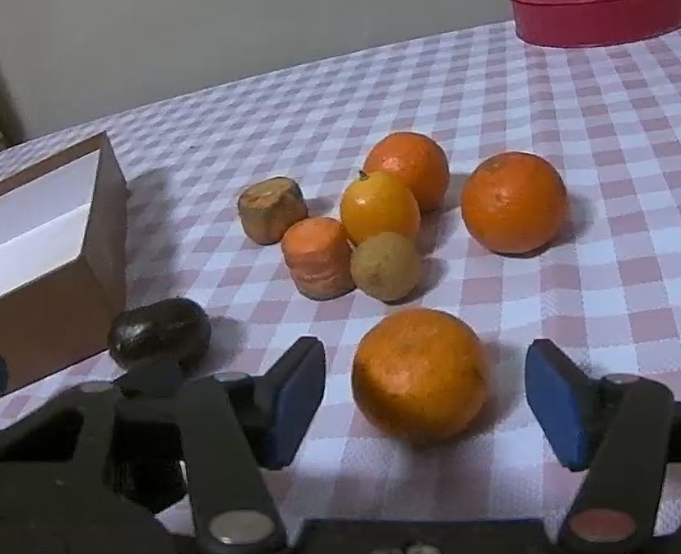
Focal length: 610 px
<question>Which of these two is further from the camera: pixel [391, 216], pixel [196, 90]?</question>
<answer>pixel [196, 90]</answer>
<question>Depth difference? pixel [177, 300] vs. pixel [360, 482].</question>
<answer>about 0.061 m</answer>
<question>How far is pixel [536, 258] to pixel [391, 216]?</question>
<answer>about 0.058 m</answer>
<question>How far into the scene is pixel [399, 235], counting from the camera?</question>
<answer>about 0.227 m</answer>
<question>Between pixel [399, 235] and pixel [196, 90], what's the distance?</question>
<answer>about 0.519 m</answer>
